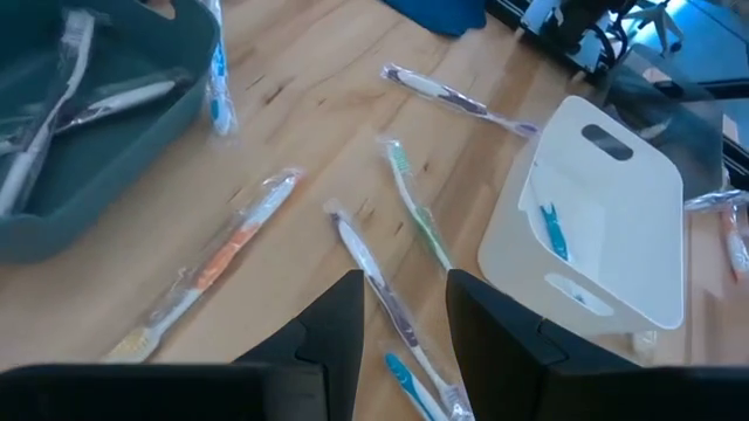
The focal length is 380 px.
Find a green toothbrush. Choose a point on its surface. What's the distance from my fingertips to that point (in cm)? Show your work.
Where the fingertips would meet: pixel (412, 280), depth ≈ 11.0 cm
Green toothbrush: pixel (419, 212), depth ≈ 33.6 cm
Forward = object depth - fingertip depth = 33.6 - 11.0 = 22.6 cm
Right of the fingertips ≈ 2.8 cm
Down from the fingertips ≈ -2.1 cm
Straight-line distance = sqrt(forward^2 + right^2 + down^2) = sqrt(22.6^2 + 2.8^2 + (-2.1)^2) = 22.9 cm
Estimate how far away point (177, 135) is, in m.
0.29
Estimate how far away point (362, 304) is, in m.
0.09
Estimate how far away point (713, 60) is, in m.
2.96
